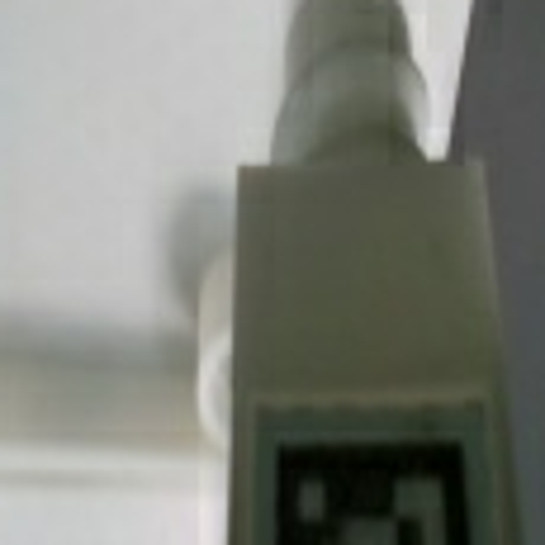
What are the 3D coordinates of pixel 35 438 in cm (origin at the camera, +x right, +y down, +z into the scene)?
(-7.6, 3.0, 24.5)

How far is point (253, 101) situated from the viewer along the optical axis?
0.755ft

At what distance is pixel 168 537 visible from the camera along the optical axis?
10.08 inches

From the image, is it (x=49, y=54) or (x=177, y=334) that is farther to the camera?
(x=177, y=334)

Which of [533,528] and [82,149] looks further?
[533,528]

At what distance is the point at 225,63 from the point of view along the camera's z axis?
22.5 cm

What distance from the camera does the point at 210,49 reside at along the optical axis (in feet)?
0.733

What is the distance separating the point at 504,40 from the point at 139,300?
0.418ft

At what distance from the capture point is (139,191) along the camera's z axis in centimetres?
24.0

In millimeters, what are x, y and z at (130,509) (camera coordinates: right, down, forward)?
(-47, 44, 251)

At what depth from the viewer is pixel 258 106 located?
23.1cm

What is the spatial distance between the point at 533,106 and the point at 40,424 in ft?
0.558

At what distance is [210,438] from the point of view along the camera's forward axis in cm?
25.1

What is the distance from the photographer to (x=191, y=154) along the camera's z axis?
0.774 ft

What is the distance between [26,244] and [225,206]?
6.3cm

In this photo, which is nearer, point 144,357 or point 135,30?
point 135,30

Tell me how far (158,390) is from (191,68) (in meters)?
0.068
